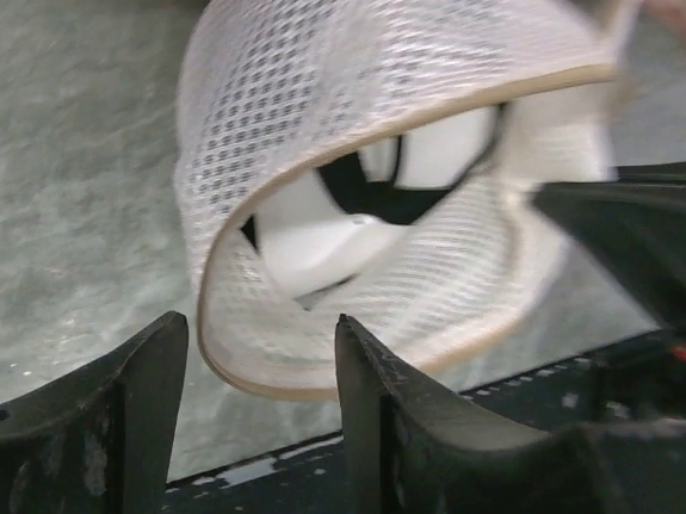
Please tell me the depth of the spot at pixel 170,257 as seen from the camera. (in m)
0.250m.

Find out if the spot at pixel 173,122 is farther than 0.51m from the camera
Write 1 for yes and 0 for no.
0

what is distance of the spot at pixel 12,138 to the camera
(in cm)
20.6cm.

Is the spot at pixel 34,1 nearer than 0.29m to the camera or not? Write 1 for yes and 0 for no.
1

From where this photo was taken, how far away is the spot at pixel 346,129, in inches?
5.5in.

